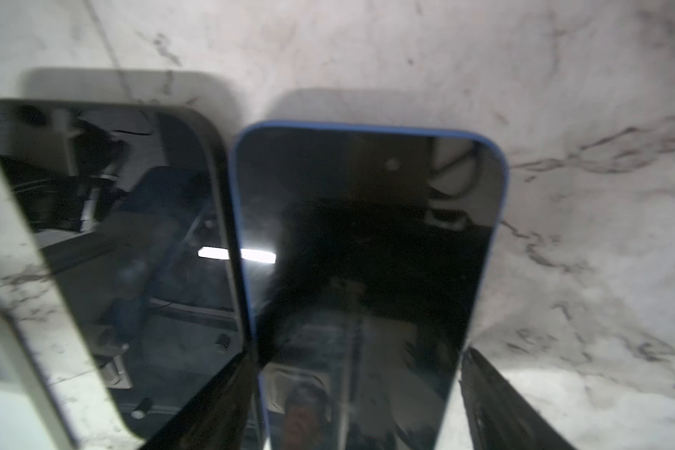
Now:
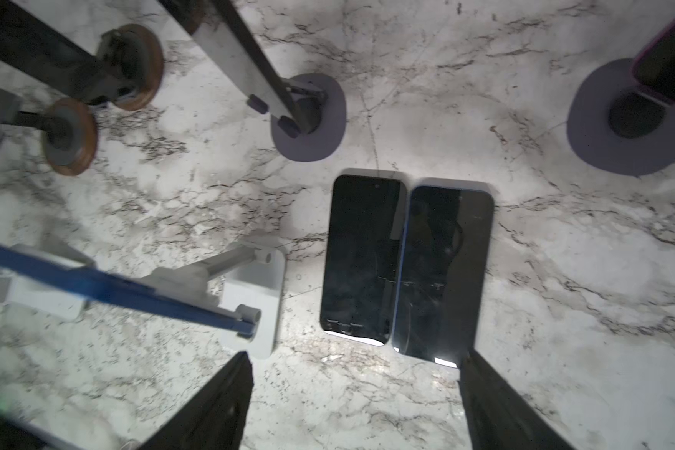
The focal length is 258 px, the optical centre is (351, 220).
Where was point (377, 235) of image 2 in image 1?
[167, 277]
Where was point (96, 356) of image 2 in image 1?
out of view
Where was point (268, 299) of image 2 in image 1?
[8, 397]
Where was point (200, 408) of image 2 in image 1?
on the gripper
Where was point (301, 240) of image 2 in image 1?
[21, 281]
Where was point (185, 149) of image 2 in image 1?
out of view
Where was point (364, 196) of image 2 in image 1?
[86, 169]
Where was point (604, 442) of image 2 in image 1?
out of view
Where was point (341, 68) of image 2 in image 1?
out of view
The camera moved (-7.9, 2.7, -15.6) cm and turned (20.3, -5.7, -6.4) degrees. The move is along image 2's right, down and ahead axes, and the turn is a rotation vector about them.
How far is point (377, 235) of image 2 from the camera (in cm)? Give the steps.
In image 1: (167, 277)
Lens distortion: small
Without the rotation = (167, 277) rotated by (-20.3, 5.7, 6.4) degrees = (171, 355)
Parallax in x = 171 - 377 = -206 px
Pixels from centre = 171 - 351 = -180 px
Depth = (focal length × move right - pixels from centre × move ahead) / parallax = (258 × (-7.9) - (-180) × (-15.6)) / (-206) = (-2038.2 - 2808) / (-206) = -4846.2 / (-206) = 23.5 cm
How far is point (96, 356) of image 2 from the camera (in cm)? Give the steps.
In image 1: out of view, so can't triangulate
Estimated depth ≈ 33.4 cm
